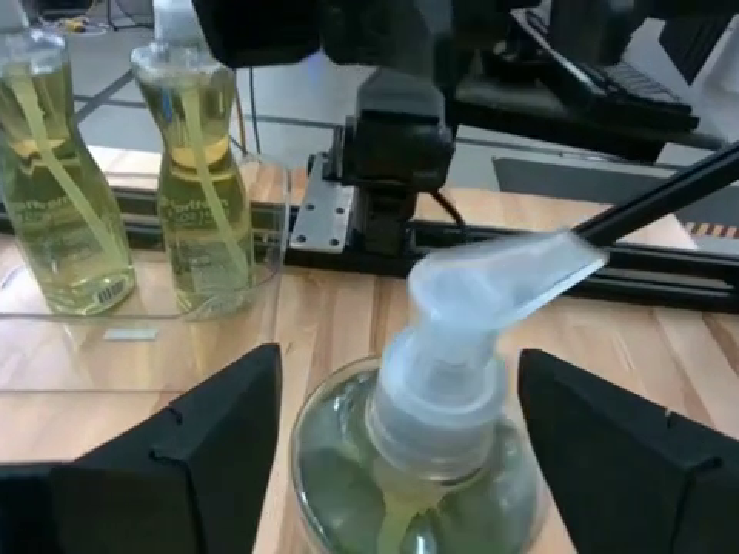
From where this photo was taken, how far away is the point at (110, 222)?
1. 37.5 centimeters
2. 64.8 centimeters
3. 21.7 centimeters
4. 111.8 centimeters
1
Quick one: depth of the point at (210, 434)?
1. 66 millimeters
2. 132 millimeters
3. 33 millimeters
1
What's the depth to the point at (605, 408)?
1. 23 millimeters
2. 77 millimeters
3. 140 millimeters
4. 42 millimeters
2
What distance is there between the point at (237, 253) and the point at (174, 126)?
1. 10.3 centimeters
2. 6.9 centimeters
1
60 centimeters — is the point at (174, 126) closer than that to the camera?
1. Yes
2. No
1
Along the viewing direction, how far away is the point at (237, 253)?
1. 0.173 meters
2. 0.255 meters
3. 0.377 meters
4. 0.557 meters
3
